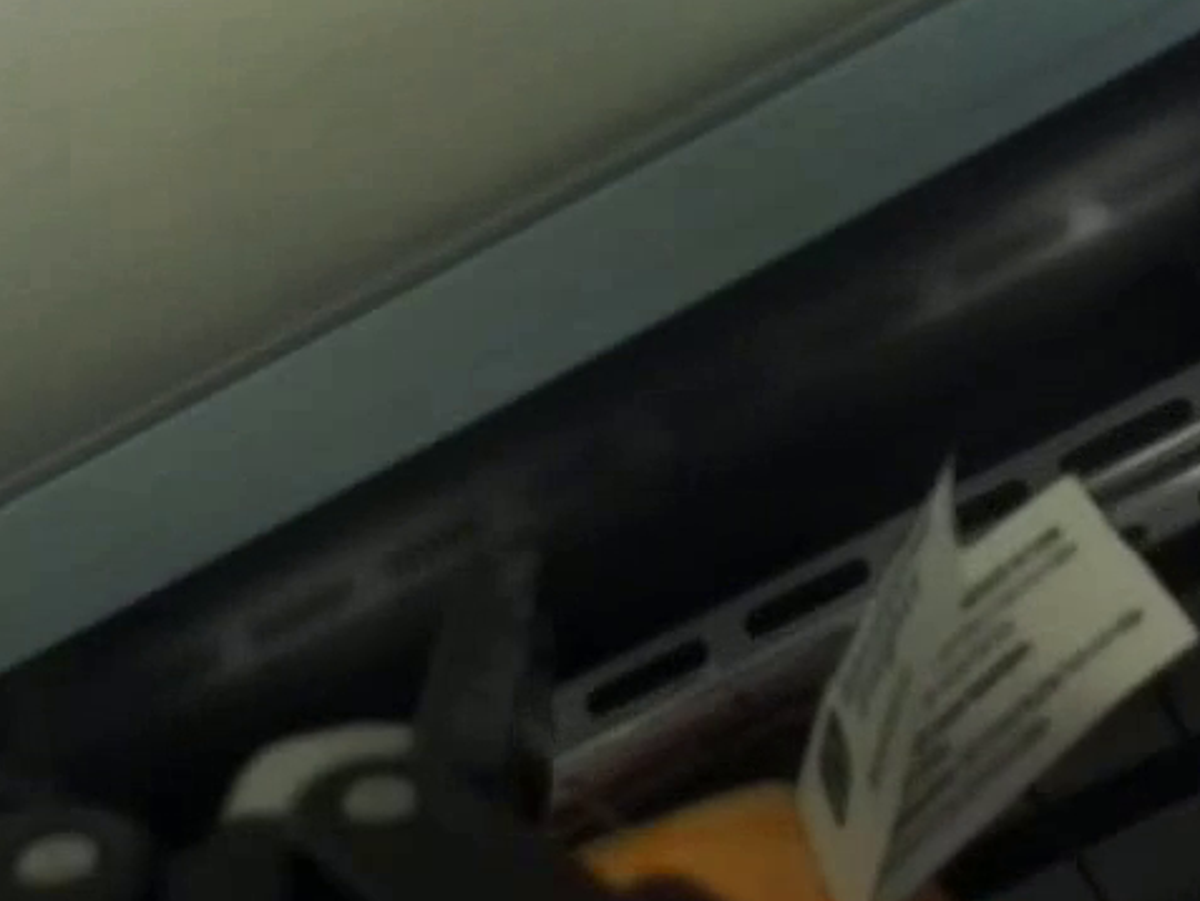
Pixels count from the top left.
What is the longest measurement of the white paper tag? about 1.6 inches
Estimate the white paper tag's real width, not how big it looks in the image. about 0.9 inches
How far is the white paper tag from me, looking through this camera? about 6.6 inches
